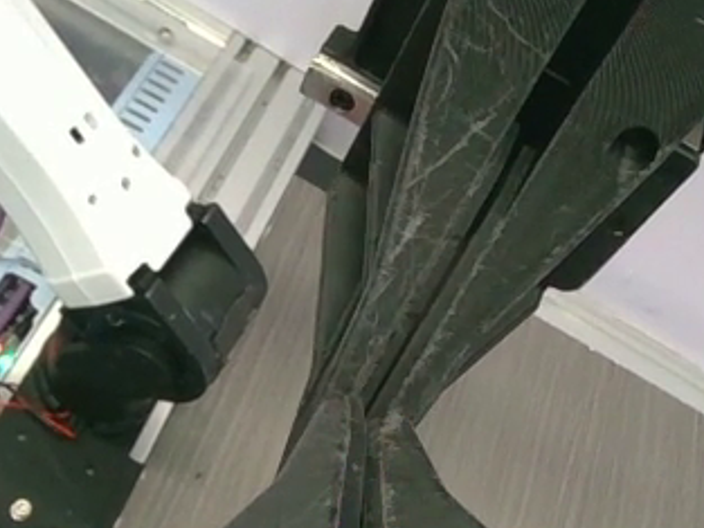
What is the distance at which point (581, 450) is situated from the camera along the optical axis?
67.5 centimetres

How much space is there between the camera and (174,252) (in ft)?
1.449

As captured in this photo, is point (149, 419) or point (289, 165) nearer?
point (149, 419)

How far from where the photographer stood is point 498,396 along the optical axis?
67.0 centimetres

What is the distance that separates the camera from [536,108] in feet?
0.543

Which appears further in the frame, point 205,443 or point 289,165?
point 289,165

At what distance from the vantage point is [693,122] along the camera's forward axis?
6.12 inches

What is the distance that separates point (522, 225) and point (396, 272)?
2.2 cm

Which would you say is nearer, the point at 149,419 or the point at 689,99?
the point at 689,99

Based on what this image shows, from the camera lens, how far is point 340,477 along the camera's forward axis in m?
0.112

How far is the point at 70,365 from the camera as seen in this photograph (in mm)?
467

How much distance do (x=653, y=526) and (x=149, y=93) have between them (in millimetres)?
461

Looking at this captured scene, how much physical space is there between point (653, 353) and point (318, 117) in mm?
327

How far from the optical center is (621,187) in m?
0.160

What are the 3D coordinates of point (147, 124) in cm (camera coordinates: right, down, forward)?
(-13.6, -9.2, 66.2)

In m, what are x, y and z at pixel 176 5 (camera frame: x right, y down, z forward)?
(-0.126, -0.187, 0.721)

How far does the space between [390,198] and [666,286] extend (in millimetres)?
648

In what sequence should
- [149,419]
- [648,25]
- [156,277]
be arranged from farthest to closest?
[149,419]
[156,277]
[648,25]

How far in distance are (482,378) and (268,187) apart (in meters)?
0.199

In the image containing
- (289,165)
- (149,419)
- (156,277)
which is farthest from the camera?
(289,165)

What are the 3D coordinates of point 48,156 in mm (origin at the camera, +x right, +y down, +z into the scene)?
(-121, -43, 396)

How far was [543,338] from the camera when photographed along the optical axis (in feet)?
2.353

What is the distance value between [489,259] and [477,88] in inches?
1.10
